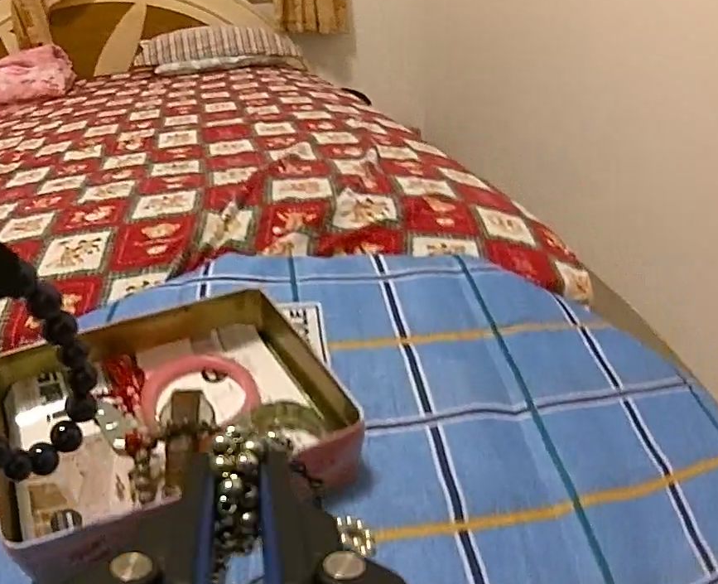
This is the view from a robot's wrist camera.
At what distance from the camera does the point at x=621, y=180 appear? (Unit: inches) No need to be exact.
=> Around 53 inches.
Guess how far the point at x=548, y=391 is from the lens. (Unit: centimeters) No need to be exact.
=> Roughly 34 centimeters.
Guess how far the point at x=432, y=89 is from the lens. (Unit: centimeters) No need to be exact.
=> Approximately 233 centimeters.
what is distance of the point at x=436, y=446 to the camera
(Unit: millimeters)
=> Around 301 millimeters.
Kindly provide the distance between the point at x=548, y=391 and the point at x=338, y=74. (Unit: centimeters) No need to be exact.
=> Straight line: 225 centimeters.
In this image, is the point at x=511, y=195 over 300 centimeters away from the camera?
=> No.
